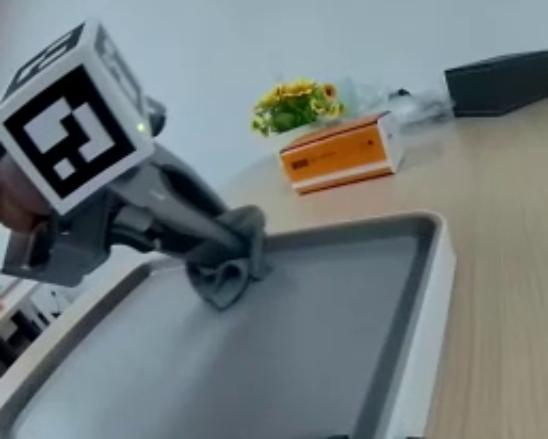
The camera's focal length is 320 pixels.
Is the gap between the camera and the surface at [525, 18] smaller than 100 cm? Yes
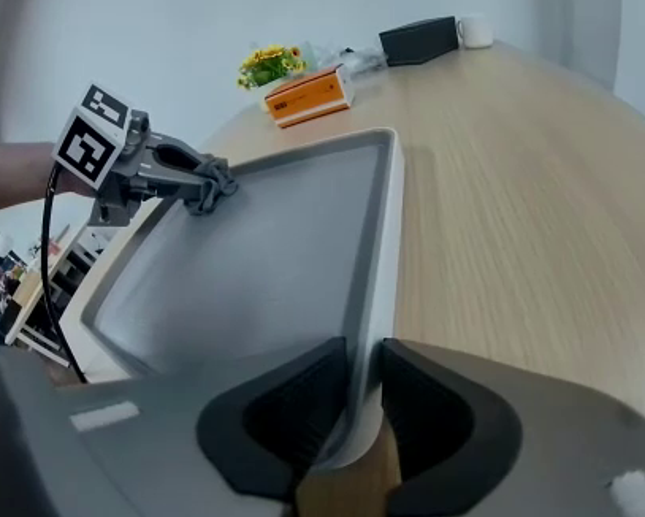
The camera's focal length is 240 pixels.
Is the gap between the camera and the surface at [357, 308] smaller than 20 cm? Yes
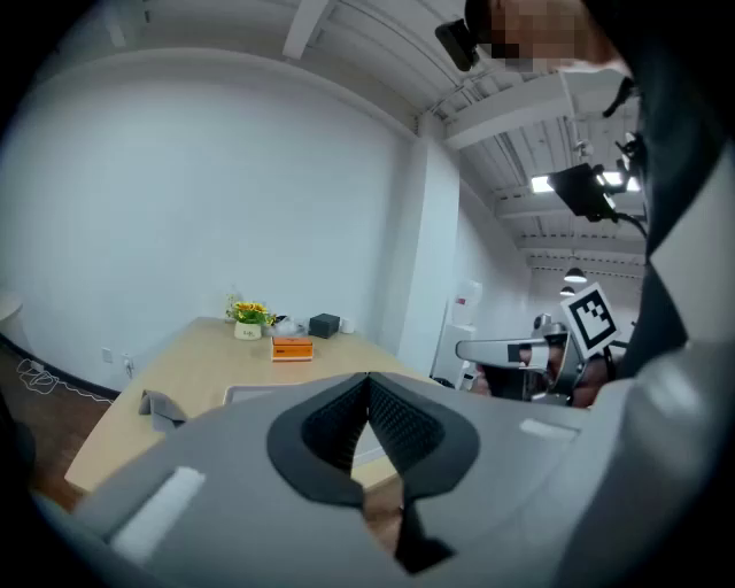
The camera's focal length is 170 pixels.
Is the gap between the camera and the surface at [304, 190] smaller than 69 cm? No
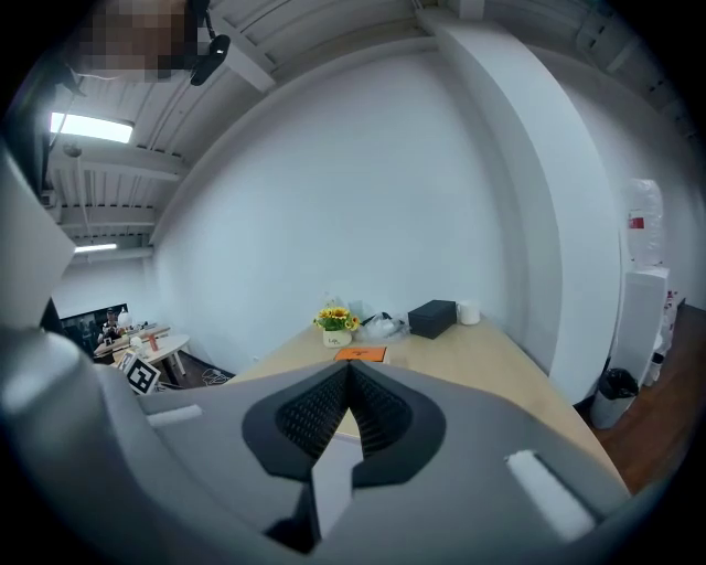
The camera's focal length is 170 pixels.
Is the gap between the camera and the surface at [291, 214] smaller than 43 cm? No
